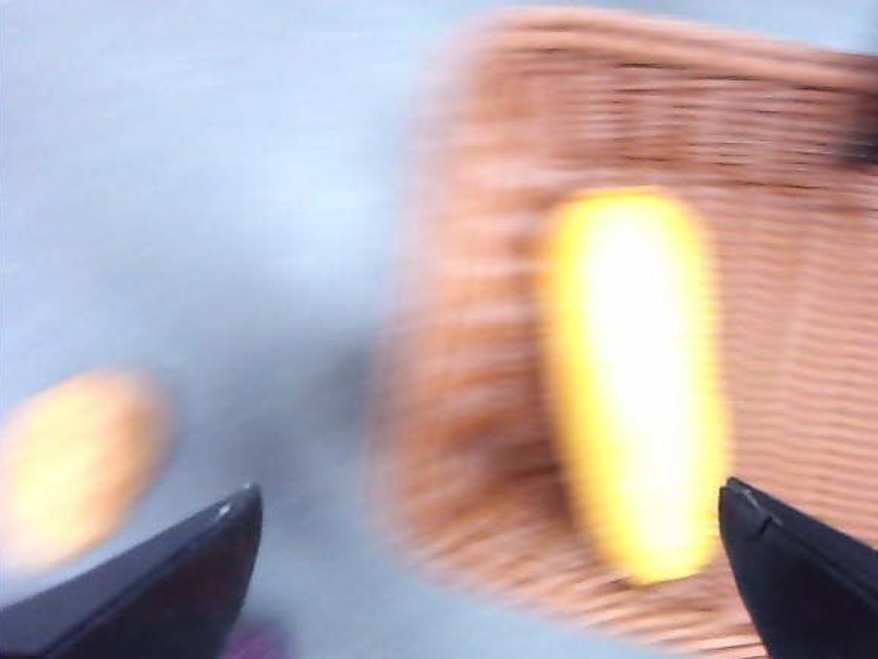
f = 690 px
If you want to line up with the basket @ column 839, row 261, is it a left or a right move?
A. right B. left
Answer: A. right
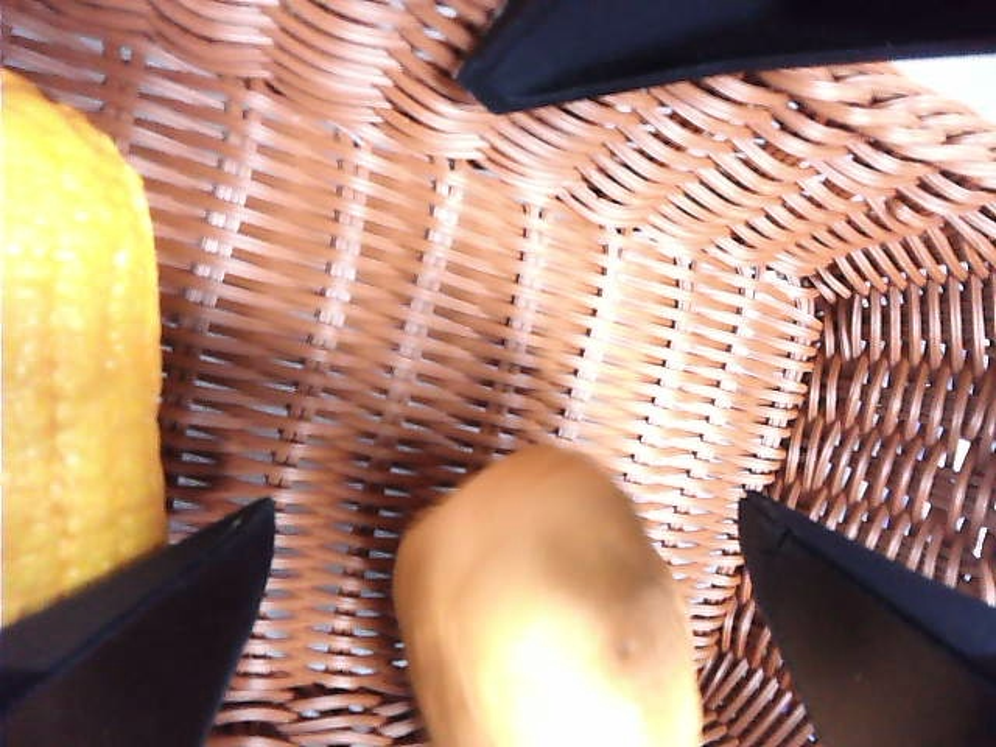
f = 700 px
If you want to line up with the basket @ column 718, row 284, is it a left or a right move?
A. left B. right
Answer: B. right
